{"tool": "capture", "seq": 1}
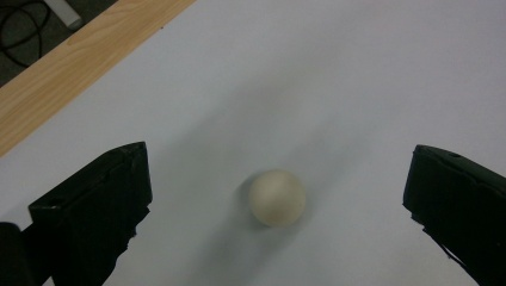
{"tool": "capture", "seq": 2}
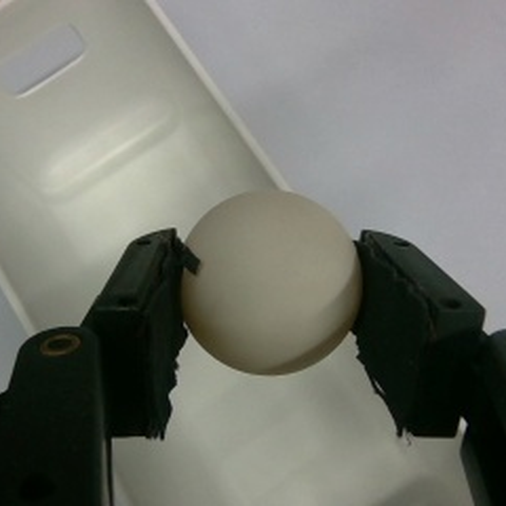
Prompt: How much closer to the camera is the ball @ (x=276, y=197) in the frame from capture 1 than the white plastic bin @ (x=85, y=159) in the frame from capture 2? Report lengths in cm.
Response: 8.6

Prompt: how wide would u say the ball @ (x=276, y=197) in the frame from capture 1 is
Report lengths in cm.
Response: 4.1

